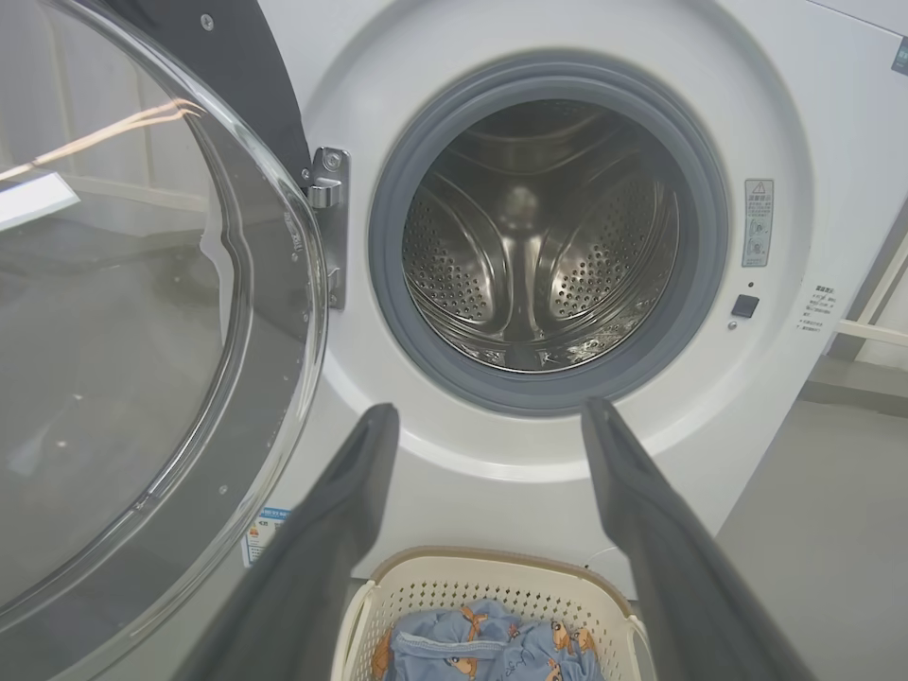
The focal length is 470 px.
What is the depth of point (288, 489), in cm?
49.4
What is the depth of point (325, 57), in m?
0.319
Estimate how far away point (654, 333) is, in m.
0.466
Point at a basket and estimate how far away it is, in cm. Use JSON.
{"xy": [433, 578], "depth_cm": 51.2}
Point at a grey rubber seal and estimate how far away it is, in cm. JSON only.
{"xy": [589, 78], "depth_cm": 34.8}
